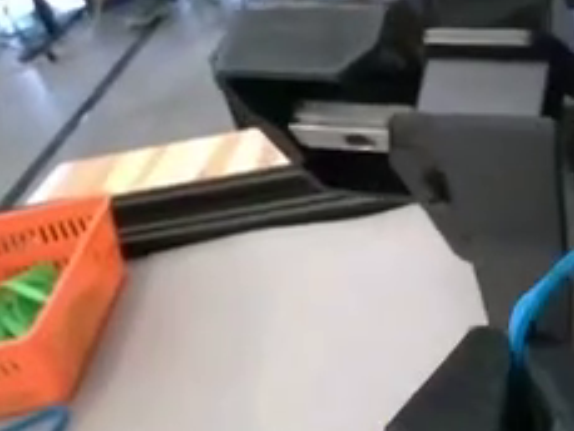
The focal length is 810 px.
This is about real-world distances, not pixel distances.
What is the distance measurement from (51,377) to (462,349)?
1.323 ft

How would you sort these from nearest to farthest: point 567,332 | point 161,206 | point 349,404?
point 567,332, point 349,404, point 161,206

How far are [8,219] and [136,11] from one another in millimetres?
3819

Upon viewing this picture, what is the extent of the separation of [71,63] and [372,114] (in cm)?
420.7

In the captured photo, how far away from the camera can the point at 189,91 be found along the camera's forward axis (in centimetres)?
334.1

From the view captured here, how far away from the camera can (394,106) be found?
0.485 ft

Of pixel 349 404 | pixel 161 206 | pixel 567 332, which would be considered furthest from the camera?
pixel 161 206

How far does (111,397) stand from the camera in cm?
47.2

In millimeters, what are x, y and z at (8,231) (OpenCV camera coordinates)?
(-180, 11, 579)

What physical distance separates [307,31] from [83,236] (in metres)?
0.399

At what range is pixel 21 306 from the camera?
51.7 cm

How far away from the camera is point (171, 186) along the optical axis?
0.642 metres

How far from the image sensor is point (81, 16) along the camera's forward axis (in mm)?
4483

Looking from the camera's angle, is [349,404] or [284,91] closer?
[284,91]

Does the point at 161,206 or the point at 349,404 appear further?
the point at 161,206

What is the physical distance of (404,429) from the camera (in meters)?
0.074

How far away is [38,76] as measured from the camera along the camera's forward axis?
162.21 inches

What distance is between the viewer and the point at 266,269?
53.1 cm

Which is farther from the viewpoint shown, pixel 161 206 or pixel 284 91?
pixel 161 206

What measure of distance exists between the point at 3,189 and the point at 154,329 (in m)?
2.703

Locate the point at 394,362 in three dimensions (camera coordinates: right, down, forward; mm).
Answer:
(57, 76, 417)

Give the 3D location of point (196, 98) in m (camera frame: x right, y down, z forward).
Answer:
(-0.326, -0.446, 3.239)

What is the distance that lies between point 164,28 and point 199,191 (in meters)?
3.687
